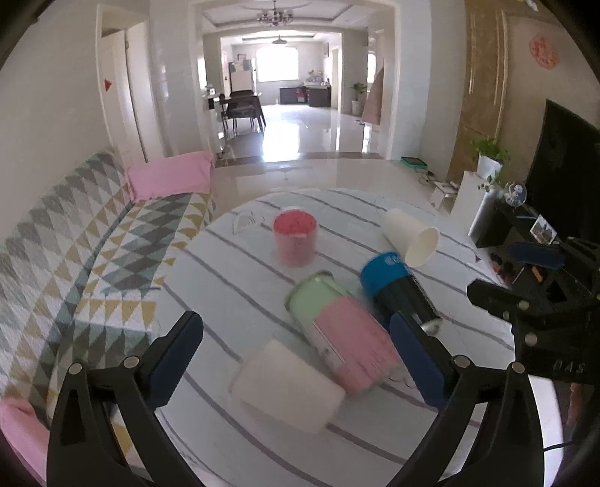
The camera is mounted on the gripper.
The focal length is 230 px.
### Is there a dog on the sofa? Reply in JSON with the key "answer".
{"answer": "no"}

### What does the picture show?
A robot gripper is over a striped table with cups and cans on it, in a bright home with a patterned sofa and a dining area in the background.

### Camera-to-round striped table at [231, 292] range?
29.8 cm

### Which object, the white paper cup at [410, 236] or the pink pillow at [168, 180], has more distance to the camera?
the pink pillow

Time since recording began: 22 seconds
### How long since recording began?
22 seconds

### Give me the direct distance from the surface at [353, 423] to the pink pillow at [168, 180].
141.5 cm

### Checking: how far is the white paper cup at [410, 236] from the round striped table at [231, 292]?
25.7 cm

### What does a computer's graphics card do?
It processes and renders the images shown on a display.

